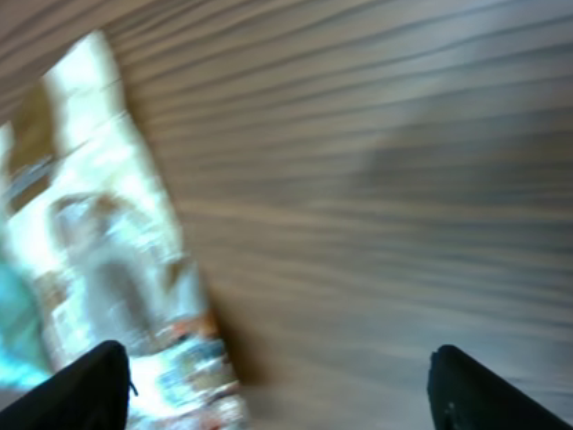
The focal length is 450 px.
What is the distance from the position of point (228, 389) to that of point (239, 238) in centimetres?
7.7

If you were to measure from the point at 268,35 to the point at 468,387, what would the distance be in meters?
0.152

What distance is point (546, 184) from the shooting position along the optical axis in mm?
153

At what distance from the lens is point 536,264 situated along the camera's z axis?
16.3 centimetres

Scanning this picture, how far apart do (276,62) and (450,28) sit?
68 mm

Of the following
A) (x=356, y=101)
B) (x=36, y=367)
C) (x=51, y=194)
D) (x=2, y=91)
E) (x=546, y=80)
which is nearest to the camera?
(x=546, y=80)

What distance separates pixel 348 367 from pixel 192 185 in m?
0.117

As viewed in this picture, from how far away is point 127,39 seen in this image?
215 millimetres

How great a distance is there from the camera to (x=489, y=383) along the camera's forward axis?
0.074 m

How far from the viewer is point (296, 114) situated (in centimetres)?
18.7

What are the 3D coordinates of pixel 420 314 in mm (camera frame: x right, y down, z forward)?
(57, 42, 191)

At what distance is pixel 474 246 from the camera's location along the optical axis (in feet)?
0.562

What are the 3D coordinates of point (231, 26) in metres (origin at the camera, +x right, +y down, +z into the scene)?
(-0.023, -0.080, 0.188)

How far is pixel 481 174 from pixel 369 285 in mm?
67

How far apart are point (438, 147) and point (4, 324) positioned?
1.006 ft

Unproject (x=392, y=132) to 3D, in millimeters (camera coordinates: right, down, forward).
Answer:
(41, -32, 171)

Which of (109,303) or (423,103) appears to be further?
(109,303)

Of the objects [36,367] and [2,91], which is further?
[36,367]

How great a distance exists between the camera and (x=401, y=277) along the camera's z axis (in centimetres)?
19.0

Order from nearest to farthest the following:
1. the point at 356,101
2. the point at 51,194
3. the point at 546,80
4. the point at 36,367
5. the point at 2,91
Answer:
the point at 546,80, the point at 356,101, the point at 51,194, the point at 2,91, the point at 36,367

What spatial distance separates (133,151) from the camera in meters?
0.221

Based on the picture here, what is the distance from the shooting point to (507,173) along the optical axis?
0.158 meters

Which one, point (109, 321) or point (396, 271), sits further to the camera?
point (109, 321)
